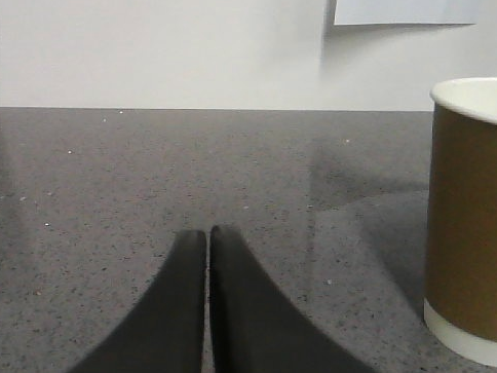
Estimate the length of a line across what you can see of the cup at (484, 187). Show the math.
Physical size ≈ 14.8 cm
Edge pixels: (484, 78), (484, 364)
Size in pixels = 364 - 78 = 286 px
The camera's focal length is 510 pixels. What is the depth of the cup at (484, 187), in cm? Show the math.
Depth = focal length × physical size / size in pixels = 510 × 14.8 / 286 = 26.4 cm
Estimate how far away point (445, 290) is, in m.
0.26
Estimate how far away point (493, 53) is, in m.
0.65
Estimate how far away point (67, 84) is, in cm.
66.3
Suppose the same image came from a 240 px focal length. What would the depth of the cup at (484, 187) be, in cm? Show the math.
Depth = focal length × physical size / size in pixels = 240 × 14.8 / 286 = 12.4 cm
